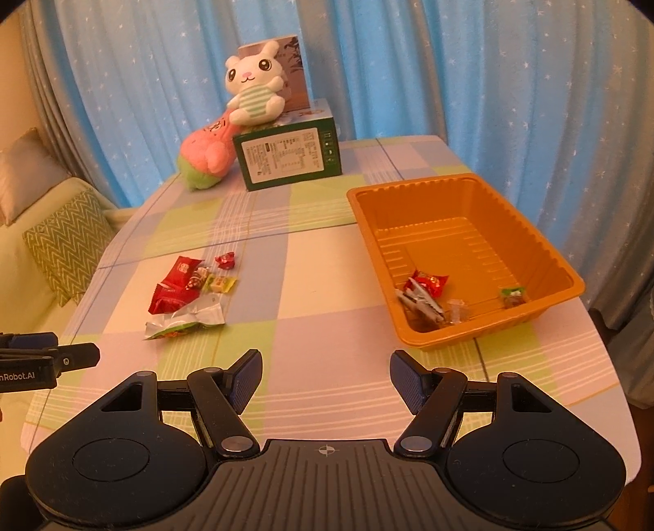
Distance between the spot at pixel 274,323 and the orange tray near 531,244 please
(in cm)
32.3 centimetres
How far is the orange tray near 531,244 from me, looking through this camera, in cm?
30.5 centimetres
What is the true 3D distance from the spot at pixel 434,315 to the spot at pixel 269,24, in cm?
89.9 centimetres
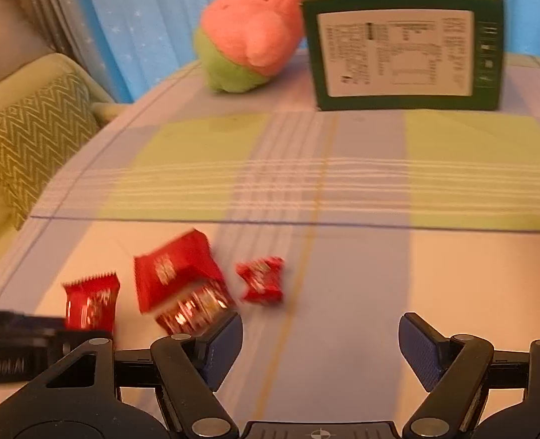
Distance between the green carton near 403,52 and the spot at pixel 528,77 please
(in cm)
22.0 centimetres
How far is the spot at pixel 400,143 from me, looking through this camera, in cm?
32.0 centimetres
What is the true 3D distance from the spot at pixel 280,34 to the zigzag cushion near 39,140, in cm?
90.0 centimetres
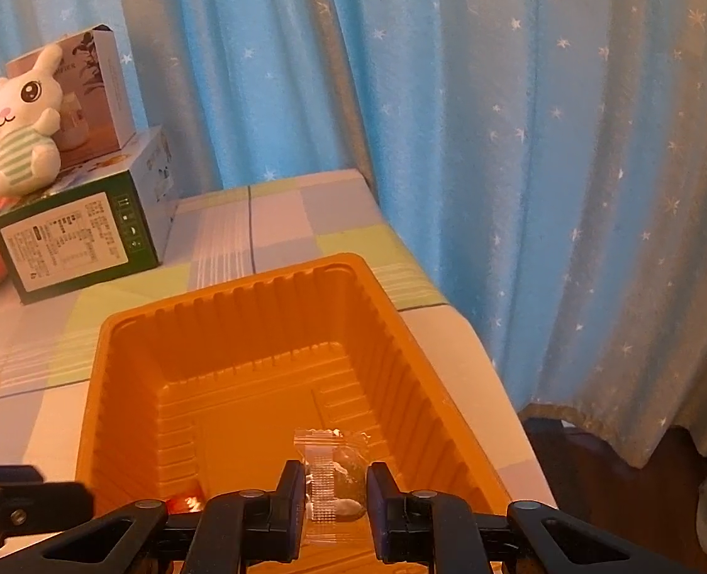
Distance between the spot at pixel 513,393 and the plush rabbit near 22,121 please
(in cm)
111.5 centimetres
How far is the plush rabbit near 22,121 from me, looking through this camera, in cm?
43.3 centimetres
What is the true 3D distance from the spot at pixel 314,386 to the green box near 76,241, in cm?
35.0 centimetres
